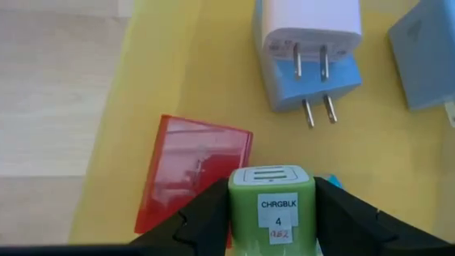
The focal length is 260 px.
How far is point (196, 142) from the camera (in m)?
0.117
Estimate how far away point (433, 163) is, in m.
0.165
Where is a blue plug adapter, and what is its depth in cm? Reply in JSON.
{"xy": [448, 37], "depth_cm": 13.0}
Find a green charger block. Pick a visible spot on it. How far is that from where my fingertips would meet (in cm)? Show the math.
Where the fingertips would meet: pixel (275, 190), depth: about 10.9 cm
Green charger block: pixel (271, 189), depth: about 8.6 cm
Forward = object depth - fingertip depth = 8.6 - 10.9 = -2.3 cm
Right of the fingertips: about -0.3 cm
Down from the fingertips: about -0.4 cm
Straight-line distance = sqrt(forward^2 + right^2 + down^2) = sqrt((-2.3)^2 + (-0.3)^2 + (-0.4)^2) = 2.4 cm
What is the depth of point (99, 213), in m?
0.139
